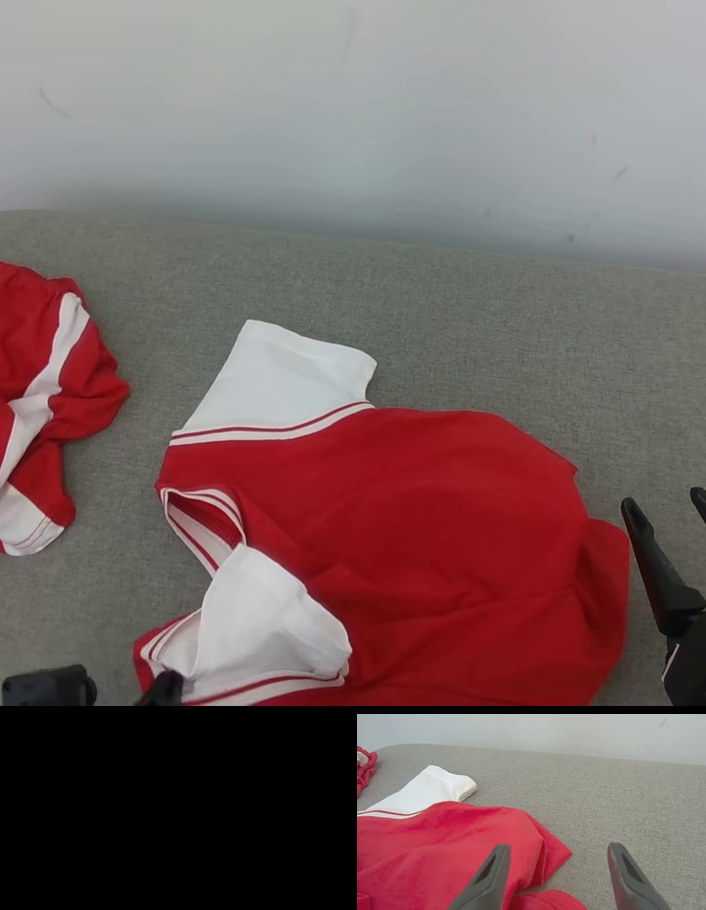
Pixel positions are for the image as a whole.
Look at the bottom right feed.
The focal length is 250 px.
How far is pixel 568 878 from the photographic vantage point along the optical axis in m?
0.20

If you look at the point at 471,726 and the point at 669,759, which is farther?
the point at 471,726

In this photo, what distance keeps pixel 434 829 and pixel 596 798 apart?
0.589 ft

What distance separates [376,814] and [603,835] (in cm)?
26.7

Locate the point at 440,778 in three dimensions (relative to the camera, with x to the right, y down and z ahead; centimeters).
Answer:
(-12.1, -4.4, 35.2)

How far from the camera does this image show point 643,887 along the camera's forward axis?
8.0 cm

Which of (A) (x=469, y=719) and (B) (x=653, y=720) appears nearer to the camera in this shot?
(B) (x=653, y=720)

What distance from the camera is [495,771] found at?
36.9cm

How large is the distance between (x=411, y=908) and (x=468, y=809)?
0.346 ft

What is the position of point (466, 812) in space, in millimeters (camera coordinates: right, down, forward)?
(-66, 1, 266)

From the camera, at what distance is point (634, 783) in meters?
0.29

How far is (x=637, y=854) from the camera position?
20.6 centimetres

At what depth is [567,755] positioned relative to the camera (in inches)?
15.35

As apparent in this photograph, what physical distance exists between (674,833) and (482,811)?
19.1 cm

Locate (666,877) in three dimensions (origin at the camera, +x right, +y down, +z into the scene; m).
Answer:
(0.109, 0.054, 0.183)

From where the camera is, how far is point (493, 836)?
0.694 ft

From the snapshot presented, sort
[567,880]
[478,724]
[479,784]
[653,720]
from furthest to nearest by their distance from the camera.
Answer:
1. [478,724]
2. [653,720]
3. [479,784]
4. [567,880]

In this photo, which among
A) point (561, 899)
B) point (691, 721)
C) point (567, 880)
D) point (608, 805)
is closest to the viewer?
point (561, 899)

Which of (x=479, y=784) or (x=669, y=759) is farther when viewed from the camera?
(x=669, y=759)

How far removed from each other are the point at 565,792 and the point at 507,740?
1.150ft

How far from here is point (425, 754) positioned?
47.2cm

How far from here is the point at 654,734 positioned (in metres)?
0.43

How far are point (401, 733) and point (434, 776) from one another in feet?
1.67
